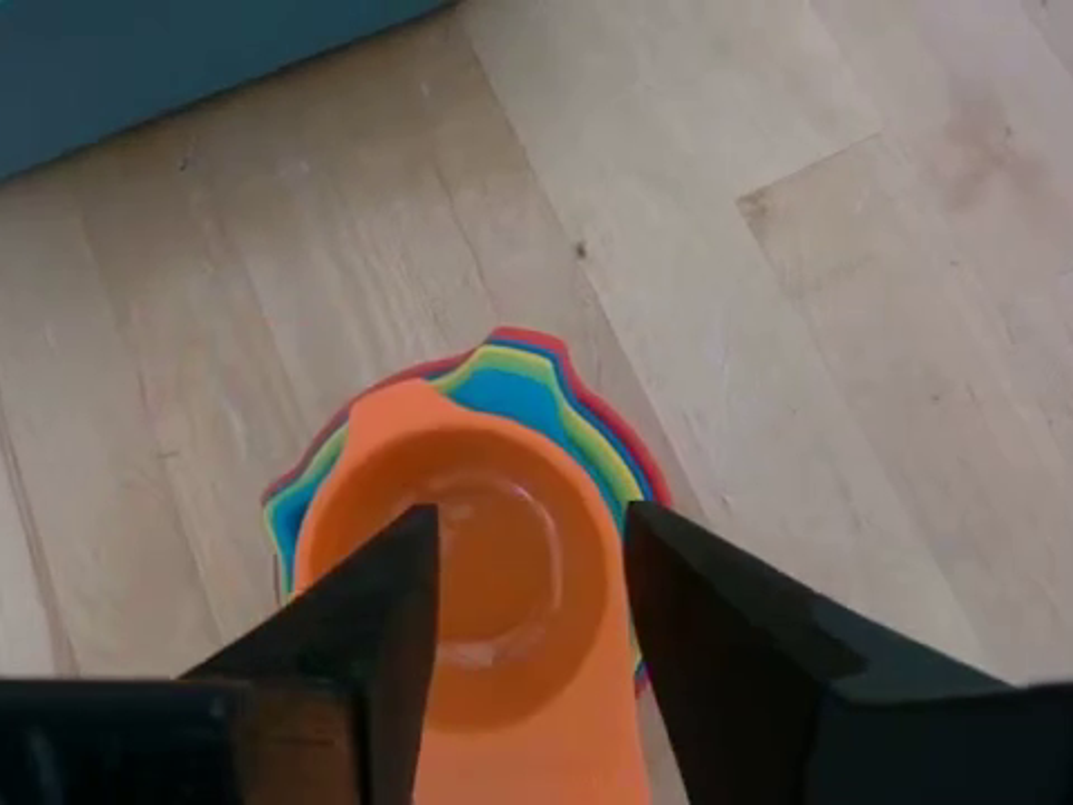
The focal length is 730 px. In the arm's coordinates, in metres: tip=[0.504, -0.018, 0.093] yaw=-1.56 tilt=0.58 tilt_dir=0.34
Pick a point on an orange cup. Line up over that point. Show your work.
Orange cup: pixel (457, 557)
Spot straight below the gripper: (543, 536)
Gap right in the image ~ -0.017 m
Gap up in the image ~ -0.005 m
Image right, in the arm's axes = (cos(yaw), sin(yaw)) = (cos(-1.56), sin(-1.56)) = (0.011, -1.000)
Image up, in the arm's axes = (-sin(yaw), cos(yaw)) = (1.000, 0.011)
Move = gap right * image right + gap up * image up = -0.017 * (0.011, -1.000) + (-0.005) * (1.000, 0.011) = (-0.005, 0.017) m
Goal = tip + move = (0.504, -0.018) + (-0.005, 0.017) = (0.499, -0.001) m
Length of the move = sqrt((-0.005)**2 + 0.017**2) = 0.018 m
Already lined up (within 0.02 m)? 0.018 < 0.02, so yes
